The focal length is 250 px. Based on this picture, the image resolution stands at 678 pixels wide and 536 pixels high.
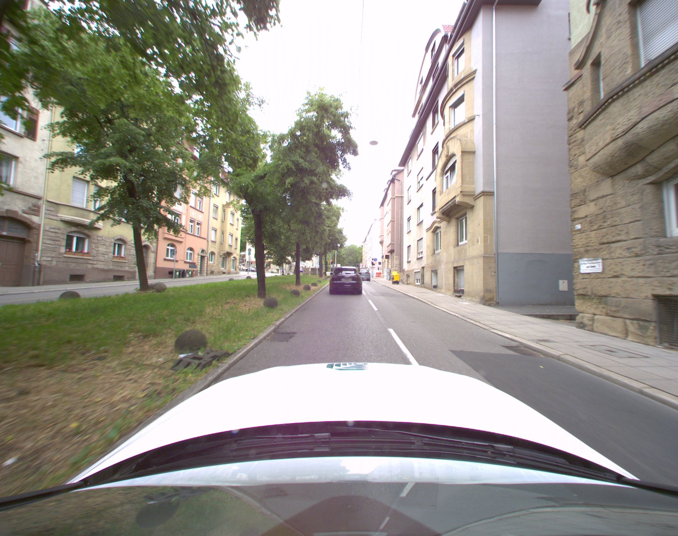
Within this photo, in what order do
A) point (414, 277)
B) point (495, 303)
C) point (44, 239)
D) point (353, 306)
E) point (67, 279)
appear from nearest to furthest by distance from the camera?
point (353, 306), point (495, 303), point (44, 239), point (67, 279), point (414, 277)

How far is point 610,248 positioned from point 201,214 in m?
35.8

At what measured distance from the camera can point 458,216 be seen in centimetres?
1548

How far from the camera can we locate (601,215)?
6.45 metres

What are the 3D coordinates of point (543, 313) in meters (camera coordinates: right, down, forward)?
(7.49, 1.74, 9.51)

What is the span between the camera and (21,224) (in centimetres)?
1492

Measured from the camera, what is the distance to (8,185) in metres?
5.08

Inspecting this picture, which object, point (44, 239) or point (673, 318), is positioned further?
point (44, 239)

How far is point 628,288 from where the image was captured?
577 centimetres

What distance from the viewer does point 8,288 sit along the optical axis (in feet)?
43.6

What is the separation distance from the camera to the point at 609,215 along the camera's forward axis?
6229 millimetres

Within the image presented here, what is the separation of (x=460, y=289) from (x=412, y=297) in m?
2.87

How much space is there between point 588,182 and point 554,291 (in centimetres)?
690

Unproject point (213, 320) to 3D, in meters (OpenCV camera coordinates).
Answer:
(-3.14, 1.29, 6.12)

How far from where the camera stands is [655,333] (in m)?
5.33

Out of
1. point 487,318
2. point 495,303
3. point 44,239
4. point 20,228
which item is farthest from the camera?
point 44,239

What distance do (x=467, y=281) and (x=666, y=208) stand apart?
8.49 metres

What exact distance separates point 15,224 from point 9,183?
1491 centimetres

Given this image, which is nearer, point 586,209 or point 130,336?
point 130,336

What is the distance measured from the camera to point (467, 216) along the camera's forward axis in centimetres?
1393

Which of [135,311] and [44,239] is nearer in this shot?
[135,311]

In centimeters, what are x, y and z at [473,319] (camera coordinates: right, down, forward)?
(423, 172, 828)

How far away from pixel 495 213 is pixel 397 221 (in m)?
23.1
